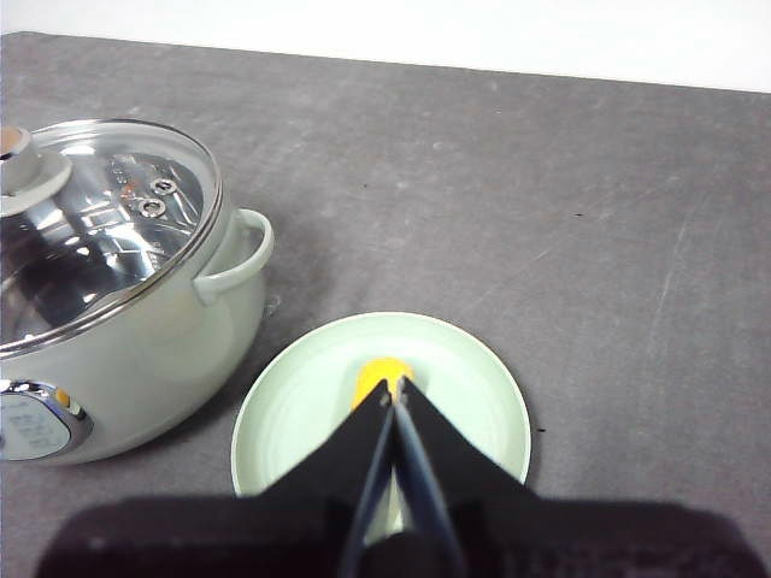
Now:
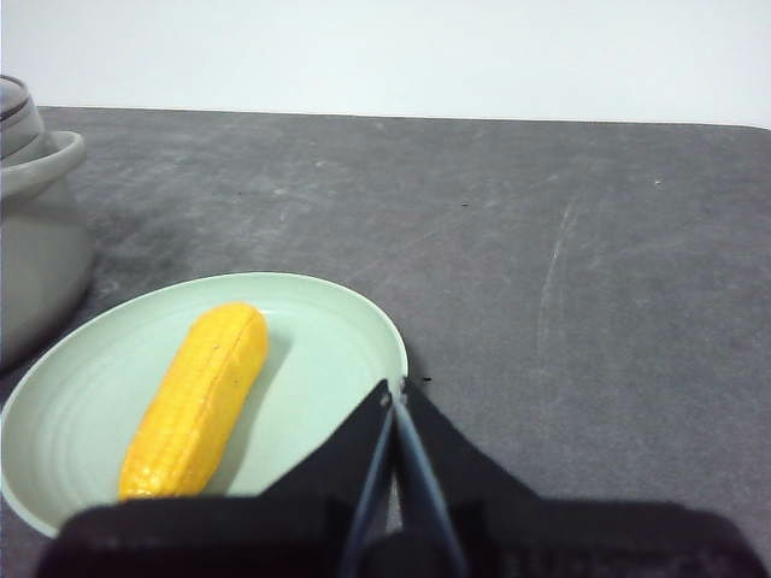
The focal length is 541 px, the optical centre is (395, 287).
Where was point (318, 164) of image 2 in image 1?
[435, 146]
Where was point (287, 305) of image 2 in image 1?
[424, 344]
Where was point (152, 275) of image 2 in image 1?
[305, 289]
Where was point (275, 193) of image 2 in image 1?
[398, 187]
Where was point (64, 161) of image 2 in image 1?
[264, 258]
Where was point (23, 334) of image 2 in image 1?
[231, 371]
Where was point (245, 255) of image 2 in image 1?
[379, 270]
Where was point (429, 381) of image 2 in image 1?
[543, 432]
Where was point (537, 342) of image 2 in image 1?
[639, 399]
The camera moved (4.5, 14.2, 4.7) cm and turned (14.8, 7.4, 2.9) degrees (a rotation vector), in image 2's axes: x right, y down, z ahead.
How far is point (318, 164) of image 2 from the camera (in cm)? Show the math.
Same point in image 1: (435, 146)
Lens distortion: small
With the camera's turn undone = (435, 146) rotated by (-14.8, -7.4, -2.9) degrees = (361, 289)
Disparity in y = 289 - 164 = 125 px
Pixels from centre = 289 - 287 = 2 px
Depth = (focal length · move down - pixels from centre · move ahead) / disparity = (541 · 14.2 - 2 · 4.7) / 125 = (7682.2 - 9.4) / 125 = 7672.8 / 125 = 61.4 cm
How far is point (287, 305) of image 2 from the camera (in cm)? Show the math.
Same point in image 1: (424, 344)
Lens distortion: small
With the camera's turn undone = (424, 344) rotated by (-14.8, -7.4, -2.9) degrees = (360, 493)
Disparity in y = 493 - 305 = 188 px
Pixels from centre = 493 - 287 = 206 px
Depth = (focal length · move down - pixels from centre · move ahead) / disparity = (541 · 14.2 - 206 · 4.7) / 188 = (7682.2 - 968.2) / 188 = 6714 / 188 = 35.7 cm
